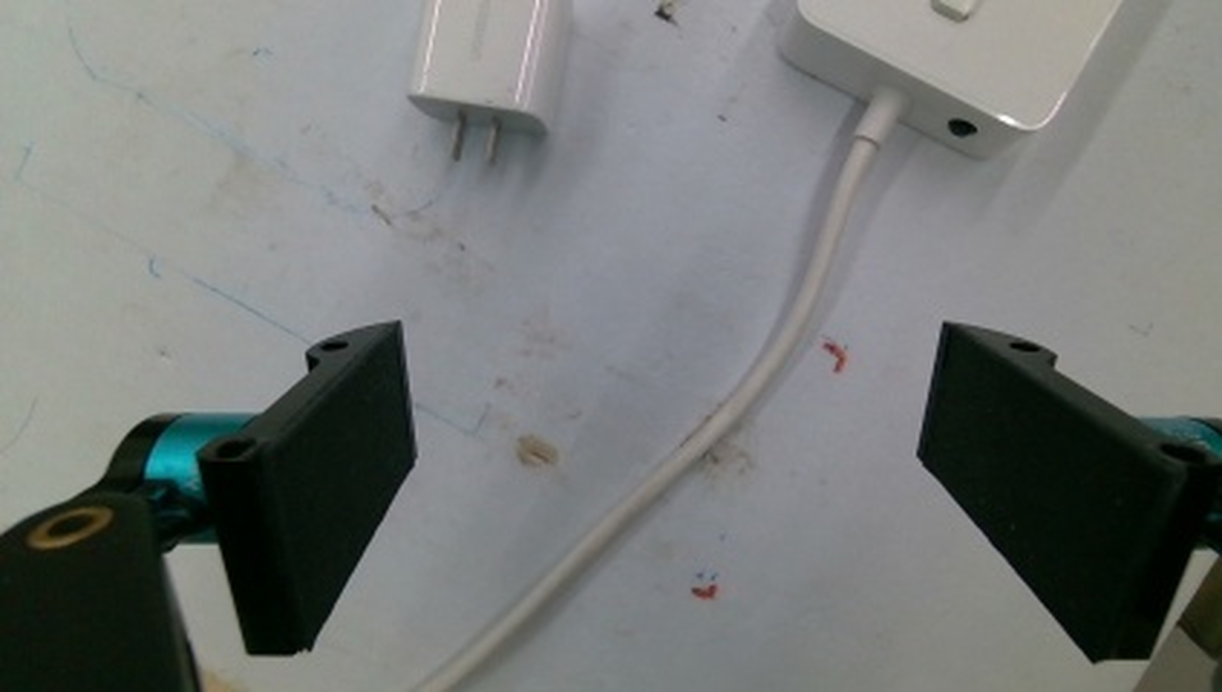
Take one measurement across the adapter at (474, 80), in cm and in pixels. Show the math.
Physical size ≈ 4.9 cm
Opposite edges: (413, 80), (560, 80)
Apparent size = 560 - 413 = 147 px
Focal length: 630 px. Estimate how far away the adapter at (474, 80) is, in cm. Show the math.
Depth = focal length · physical size / apparent size = 630 · 4.9 / 147 = 21.0 cm
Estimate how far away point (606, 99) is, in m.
0.225
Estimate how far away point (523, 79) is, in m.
0.201
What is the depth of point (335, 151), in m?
0.235
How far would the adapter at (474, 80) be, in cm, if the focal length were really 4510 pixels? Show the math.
Depth = focal length · physical size / apparent size = 4510 · 4.9 / 147 = 150.3 cm
